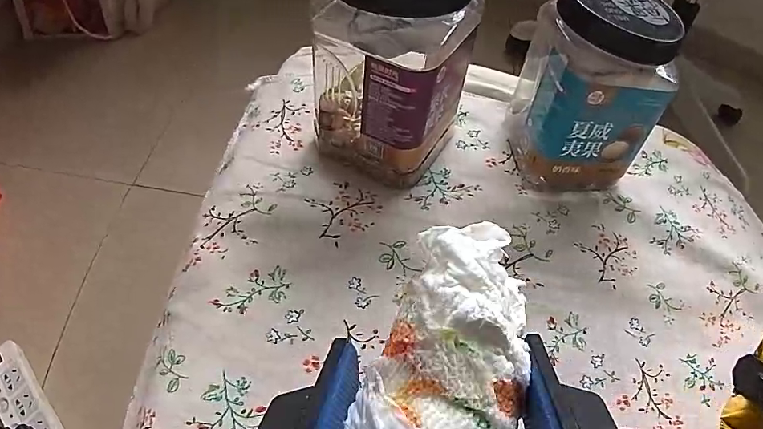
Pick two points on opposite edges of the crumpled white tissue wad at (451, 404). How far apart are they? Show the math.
Actual span ≈ 3.7 cm
Edges: (360, 386), (520, 418)
Span in the image = √((520 - 360)² + (418 - 386)²) = 163 px
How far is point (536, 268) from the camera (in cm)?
35.0
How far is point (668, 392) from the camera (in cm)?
30.7
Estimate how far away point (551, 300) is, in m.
0.336
